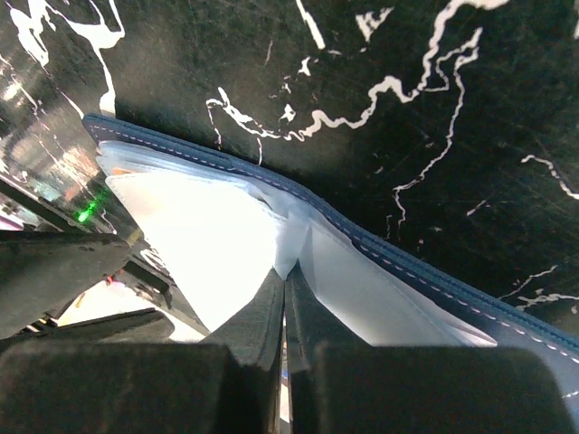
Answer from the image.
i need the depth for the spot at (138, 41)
~9.2cm
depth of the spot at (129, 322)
~11.9cm
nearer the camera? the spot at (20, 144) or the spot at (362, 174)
The spot at (362, 174)
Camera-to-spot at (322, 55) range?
~7.0cm
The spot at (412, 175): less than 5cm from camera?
No
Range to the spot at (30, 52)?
~12.4cm
